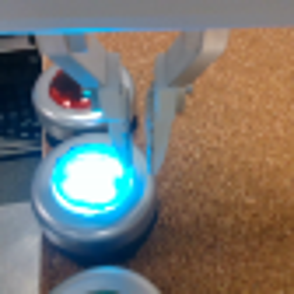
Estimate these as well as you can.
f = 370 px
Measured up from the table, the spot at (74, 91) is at 0.041 m.
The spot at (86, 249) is 0.024 m above the table.
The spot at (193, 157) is 0.000 m above the table.
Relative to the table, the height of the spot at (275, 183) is 0.000 m.
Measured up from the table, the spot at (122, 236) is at 0.029 m.
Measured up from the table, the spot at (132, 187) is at 0.039 m.
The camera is 0.207 m above the table.
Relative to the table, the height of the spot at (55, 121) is 0.032 m.
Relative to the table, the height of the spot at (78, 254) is 0.017 m.
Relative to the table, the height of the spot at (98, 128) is 0.028 m.
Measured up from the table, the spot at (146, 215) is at 0.029 m.
